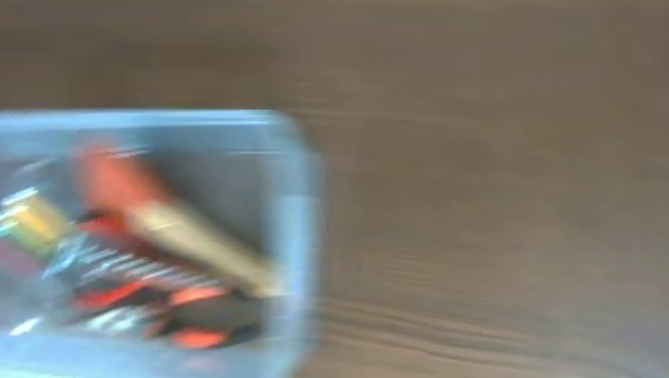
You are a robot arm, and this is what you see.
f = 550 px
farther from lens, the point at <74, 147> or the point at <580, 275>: The point at <74, 147>
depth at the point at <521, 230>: 39 centimeters
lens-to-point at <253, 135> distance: 39 centimeters
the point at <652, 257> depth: 37 centimeters
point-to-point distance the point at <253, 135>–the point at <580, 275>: 25 centimeters
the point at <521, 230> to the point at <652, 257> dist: 9 centimeters
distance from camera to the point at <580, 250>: 38 centimeters
